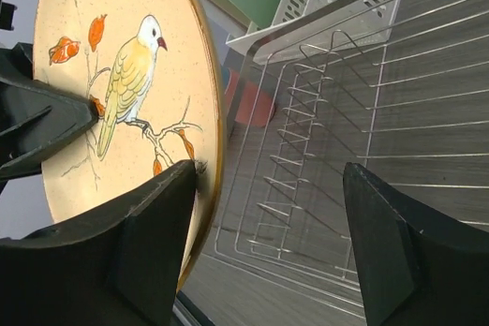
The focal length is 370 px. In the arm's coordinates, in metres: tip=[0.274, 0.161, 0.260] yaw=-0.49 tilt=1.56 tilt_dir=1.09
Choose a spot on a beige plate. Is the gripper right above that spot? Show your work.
Beige plate: at (122, 40)
Where the gripper would land: (268, 168)
Error right in the picture ≈ -0.043 m
Error up in the picture ≈ 0.071 m
Picture right, in the arm's axes = (cos(yaw), sin(yaw)) = (cos(-0.49), sin(-0.49)) = (0.882, -0.471)
Picture up, in the arm's axes = (-sin(yaw), cos(yaw)) = (0.471, 0.882)
Move = error right × picture right + error up × picture up = -0.043 × (0.882, -0.471) + 0.071 × (0.471, 0.882) = (-0.004, 0.083) m
Goal = tip + move = (0.274, 0.161) + (-0.004, 0.083) = (0.270, 0.244) m
Distance to move = √((-0.004)² + 0.083²) = 0.083 m
Lined up (within 0.02 m)? 0.083 ≥ 0.02, so no
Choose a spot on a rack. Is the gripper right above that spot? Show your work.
Rack: at (360, 98)
Where the gripper would land: (268, 168)
Error right in the picture ≈ -0.099 m (measured parallel to the ground, though from here the point appears right of the landing spot)
Error up in the picture ≈ 0.252 m
Picture right, in the arm's axes = (cos(yaw), sin(yaw)) = (cos(-0.49), sin(-0.49)) = (0.882, -0.471)
Picture up, in the arm's axes = (-sin(yaw), cos(yaw)) = (0.471, 0.882)
Move = error right × picture right + error up × picture up = -0.099 × (0.882, -0.471) + 0.252 × (0.471, 0.882) = (0.031, 0.269) m
Goal = tip + move = (0.274, 0.161) + (0.031, 0.269) = (0.305, 0.430) m
Distance to move = √(0.031² + 0.269²) = 0.271 m
Lined up (within 0.02 m)? 0.271 ≥ 0.02, so no
